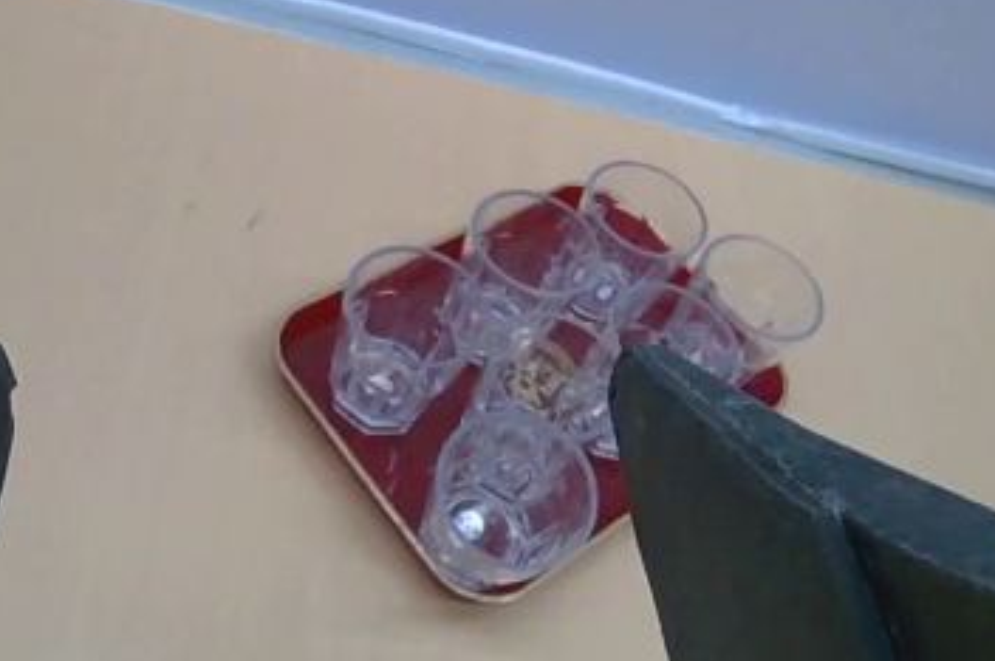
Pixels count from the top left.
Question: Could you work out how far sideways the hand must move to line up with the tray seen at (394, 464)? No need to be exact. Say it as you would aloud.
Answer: right twenty-four millimetres

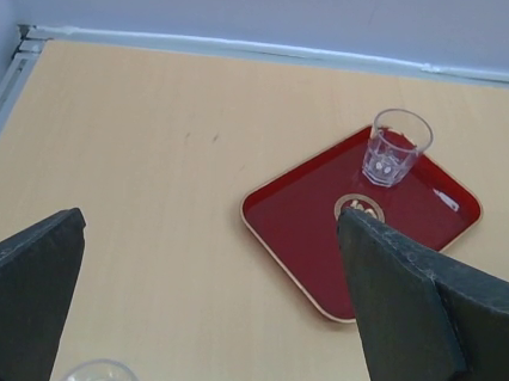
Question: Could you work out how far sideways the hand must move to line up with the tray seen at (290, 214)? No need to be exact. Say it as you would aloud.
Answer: right seventy-three millimetres

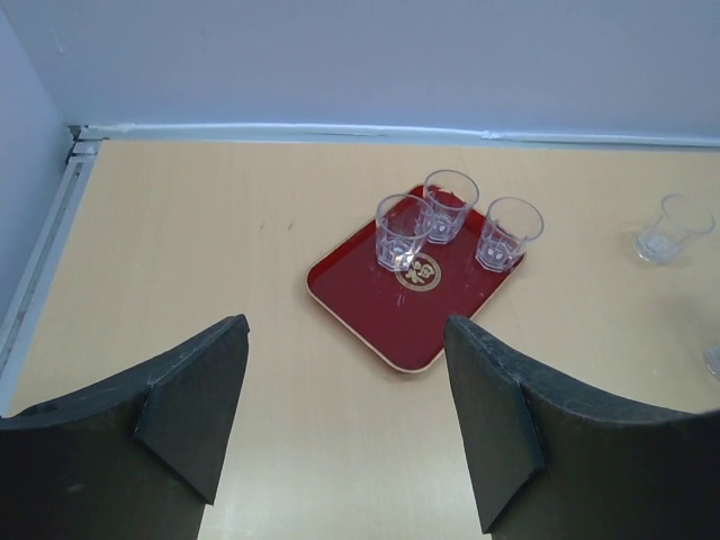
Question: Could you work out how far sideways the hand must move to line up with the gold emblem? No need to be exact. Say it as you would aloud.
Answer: right seventy-four millimetres

